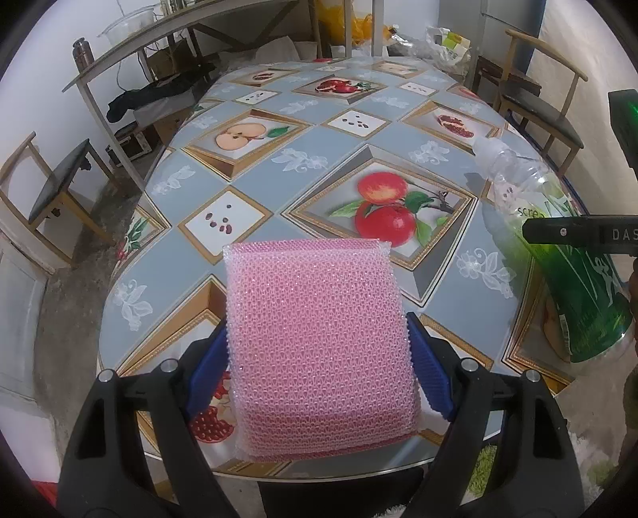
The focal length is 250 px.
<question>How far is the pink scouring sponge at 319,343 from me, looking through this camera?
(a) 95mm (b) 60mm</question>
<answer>a</answer>
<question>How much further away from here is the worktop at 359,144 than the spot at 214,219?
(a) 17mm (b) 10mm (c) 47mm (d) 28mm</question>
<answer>c</answer>
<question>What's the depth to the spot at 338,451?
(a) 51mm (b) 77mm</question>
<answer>b</answer>
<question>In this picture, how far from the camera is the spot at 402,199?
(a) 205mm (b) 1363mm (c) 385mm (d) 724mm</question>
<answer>a</answer>
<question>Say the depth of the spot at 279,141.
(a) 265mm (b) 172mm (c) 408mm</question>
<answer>a</answer>
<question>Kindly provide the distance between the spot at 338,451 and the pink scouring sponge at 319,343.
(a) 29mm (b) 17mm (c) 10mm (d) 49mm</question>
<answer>d</answer>
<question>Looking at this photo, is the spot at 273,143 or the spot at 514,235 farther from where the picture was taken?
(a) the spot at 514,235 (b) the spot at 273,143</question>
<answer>b</answer>
